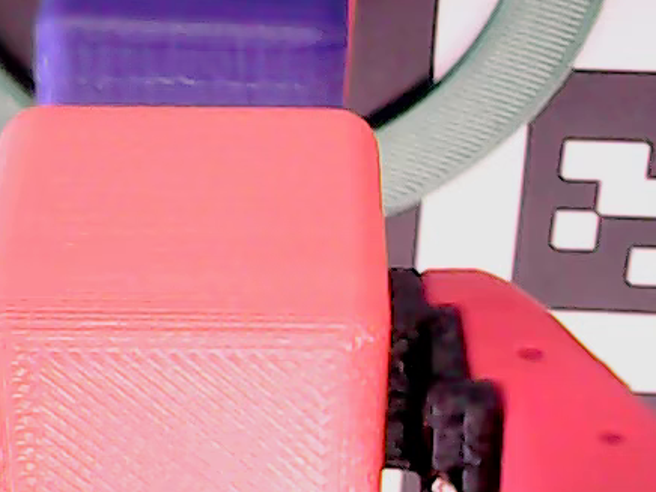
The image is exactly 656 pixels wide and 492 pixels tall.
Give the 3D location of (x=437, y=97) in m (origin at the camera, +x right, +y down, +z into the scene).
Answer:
(0.012, -0.016, 0.106)

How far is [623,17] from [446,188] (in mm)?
27

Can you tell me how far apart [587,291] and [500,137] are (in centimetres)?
2.3

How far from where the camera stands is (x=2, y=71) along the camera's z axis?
0.11m

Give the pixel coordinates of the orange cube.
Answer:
(179, 364)

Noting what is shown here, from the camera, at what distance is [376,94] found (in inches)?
4.25

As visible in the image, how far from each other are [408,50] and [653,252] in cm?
3.8

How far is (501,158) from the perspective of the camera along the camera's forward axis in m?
0.11

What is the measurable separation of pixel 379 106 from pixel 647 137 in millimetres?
30

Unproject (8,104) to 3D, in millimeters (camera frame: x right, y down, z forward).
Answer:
(-36, -16, 110)

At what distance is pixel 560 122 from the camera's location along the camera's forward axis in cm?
10.9

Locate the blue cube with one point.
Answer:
(200, 11)

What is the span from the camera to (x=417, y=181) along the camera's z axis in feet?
0.36

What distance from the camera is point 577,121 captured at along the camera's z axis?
0.356 ft

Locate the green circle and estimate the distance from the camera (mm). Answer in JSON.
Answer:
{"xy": [494, 125], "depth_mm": 108}

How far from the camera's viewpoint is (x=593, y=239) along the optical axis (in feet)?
0.37

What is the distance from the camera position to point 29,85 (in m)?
0.11
